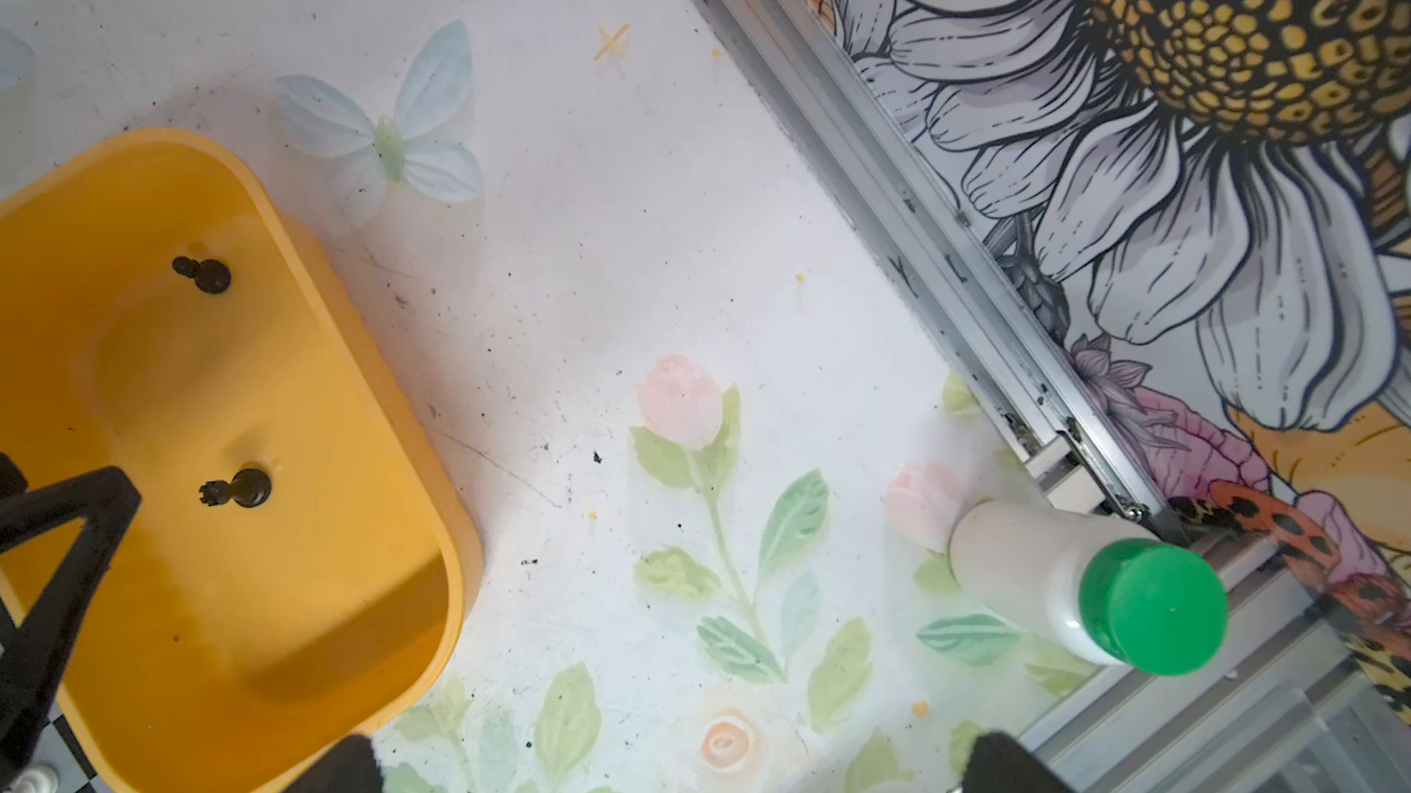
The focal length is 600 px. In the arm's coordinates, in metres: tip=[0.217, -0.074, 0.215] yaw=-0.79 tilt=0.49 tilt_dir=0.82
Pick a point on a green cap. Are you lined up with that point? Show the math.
Green cap: pixel (1086, 591)
Spot straight below the gripper: (675, 538)
Gap right in the image ≈ 0.141 m
Gap up in the image ≈ -0.002 m
Image right, in the arm's axes = (cos(yaw), sin(yaw)) = (cos(-0.79), sin(-0.79)) = (0.704, -0.710)
Image up, in the arm's axes = (-sin(yaw), cos(yaw)) = (0.710, 0.704)
Move = gap right · image right + gap up · image up = 0.141 · (0.704, -0.710) + (-0.002) · (0.710, 0.704) = (0.098, -0.102) m
Target = tip + move = (0.217, -0.074) + (0.098, -0.102) = (0.315, -0.176) m
Length of the move = √(0.098² + (-0.102)²) = 0.141 m
Lined up (within 0.02 m)? 0.141 ≥ 0.02, so no
